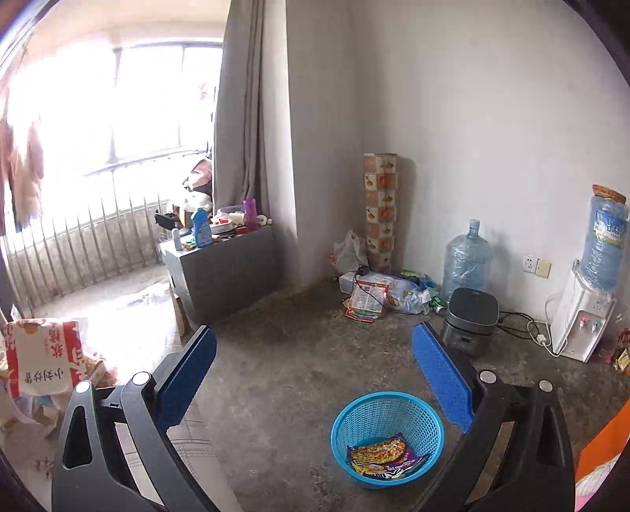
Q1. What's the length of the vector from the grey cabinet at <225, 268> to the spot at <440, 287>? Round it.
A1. The distance is about 1.2 metres.

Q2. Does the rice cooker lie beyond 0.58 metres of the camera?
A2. Yes.

